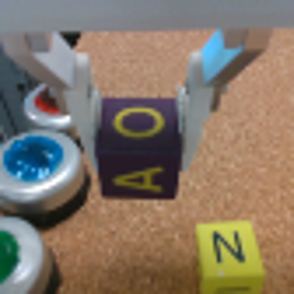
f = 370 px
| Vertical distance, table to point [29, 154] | 4 centimetres. |
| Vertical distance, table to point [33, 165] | 4 centimetres. |
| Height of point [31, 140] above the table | 4 centimetres. |
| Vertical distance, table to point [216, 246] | 3 centimetres. |
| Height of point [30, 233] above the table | 3 centimetres. |
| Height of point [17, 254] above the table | 4 centimetres. |
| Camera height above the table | 23 centimetres. |
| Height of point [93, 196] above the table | 0 centimetres. |
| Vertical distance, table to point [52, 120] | 3 centimetres. |
